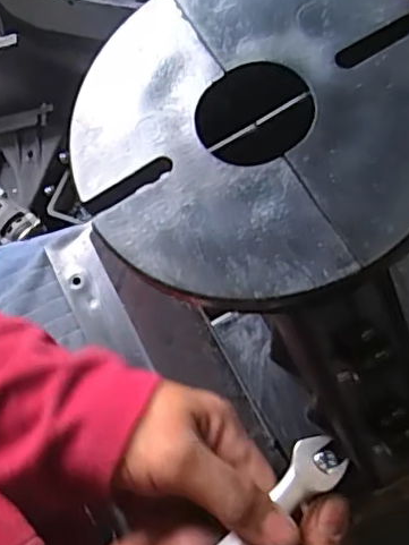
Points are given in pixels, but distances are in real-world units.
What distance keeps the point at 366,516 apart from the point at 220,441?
0.116m

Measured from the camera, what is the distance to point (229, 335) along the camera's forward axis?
0.331 metres

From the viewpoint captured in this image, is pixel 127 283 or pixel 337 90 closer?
pixel 337 90

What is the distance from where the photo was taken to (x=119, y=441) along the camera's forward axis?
0.890 feet

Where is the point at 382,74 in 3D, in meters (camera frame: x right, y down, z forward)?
(0.053, -0.059, 0.200)

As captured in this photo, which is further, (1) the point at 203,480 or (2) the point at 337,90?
(1) the point at 203,480

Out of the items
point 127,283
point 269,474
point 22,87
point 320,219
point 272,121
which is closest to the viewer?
point 320,219

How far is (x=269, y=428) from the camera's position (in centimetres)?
31.2

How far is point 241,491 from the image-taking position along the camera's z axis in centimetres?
27.4

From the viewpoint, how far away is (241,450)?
0.297m

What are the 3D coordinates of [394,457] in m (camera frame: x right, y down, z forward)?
(0.077, 0.074, 0.268)

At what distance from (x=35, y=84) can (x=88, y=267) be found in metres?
0.432

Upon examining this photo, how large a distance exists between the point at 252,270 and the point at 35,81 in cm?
66.4

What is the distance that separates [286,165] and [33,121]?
673 mm

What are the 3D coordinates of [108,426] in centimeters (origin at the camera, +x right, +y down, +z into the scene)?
(-4.0, 6.5, 27.3)

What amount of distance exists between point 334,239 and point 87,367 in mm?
146

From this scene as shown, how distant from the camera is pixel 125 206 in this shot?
200 millimetres

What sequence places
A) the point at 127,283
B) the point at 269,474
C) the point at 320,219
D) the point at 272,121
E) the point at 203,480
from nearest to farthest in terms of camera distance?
the point at 320,219 → the point at 272,121 → the point at 203,480 → the point at 269,474 → the point at 127,283

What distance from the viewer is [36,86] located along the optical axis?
30.68 inches

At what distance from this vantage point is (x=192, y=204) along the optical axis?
197 mm

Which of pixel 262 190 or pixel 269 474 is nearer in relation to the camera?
pixel 262 190

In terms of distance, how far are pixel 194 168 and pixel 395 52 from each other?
70 mm

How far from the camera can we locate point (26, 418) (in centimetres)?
28.3
